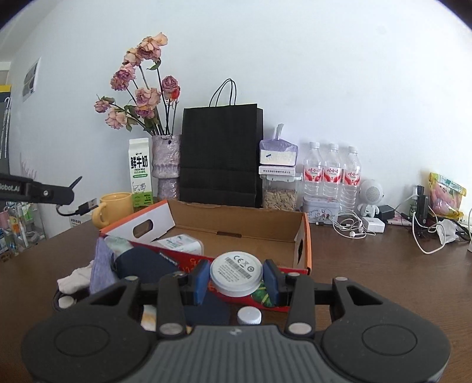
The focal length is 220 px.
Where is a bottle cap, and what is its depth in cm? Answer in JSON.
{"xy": [249, 314], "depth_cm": 24.6}
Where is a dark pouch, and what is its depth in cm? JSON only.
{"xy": [144, 264], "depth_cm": 21.8}
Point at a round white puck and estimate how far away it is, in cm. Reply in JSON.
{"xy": [236, 272], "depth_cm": 13.3}
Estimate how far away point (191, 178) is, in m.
0.691
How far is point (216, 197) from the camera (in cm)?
67.8
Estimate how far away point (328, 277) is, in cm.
33.9
